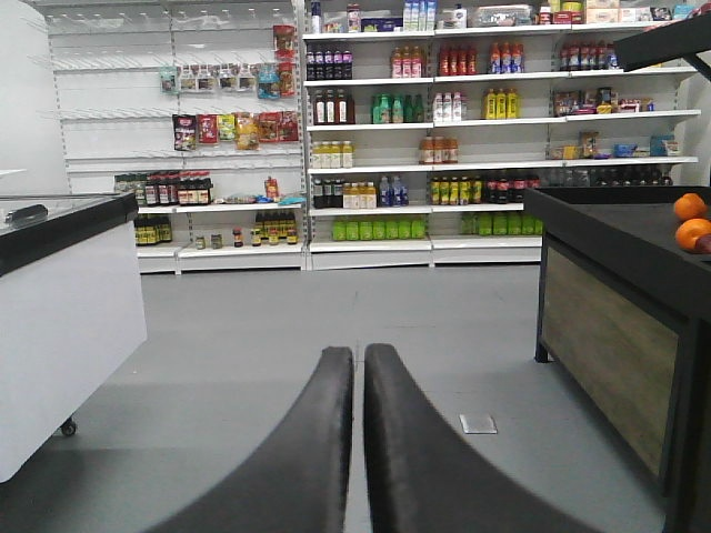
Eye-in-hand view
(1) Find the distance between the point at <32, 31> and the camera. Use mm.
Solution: 3796 millimetres
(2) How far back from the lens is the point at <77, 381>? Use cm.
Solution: 145.6 centimetres
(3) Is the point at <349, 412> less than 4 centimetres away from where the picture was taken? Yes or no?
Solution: No
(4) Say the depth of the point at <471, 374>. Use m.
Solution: 2.269 metres
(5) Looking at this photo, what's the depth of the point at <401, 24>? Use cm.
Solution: 374.5 centimetres
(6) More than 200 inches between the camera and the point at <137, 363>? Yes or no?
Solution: No
